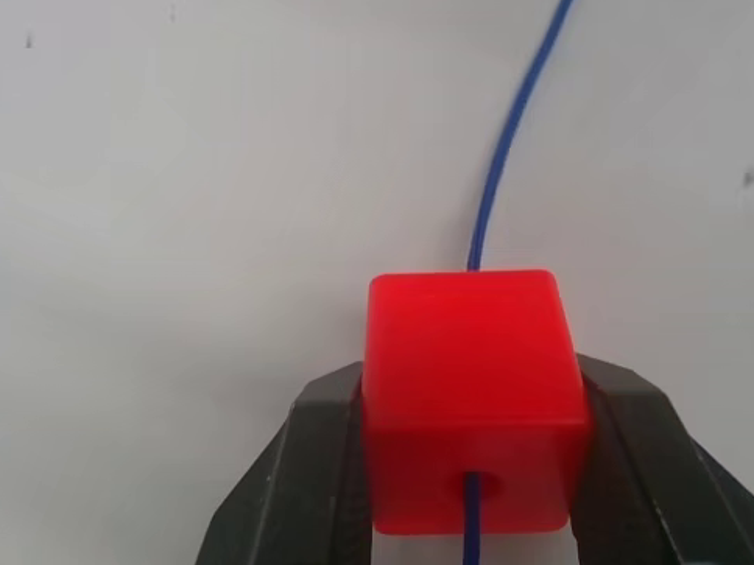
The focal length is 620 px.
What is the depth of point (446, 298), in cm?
9.1
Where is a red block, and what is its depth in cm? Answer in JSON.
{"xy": [469, 383], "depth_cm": 7.9}
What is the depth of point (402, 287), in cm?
9.3
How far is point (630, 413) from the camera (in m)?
0.073
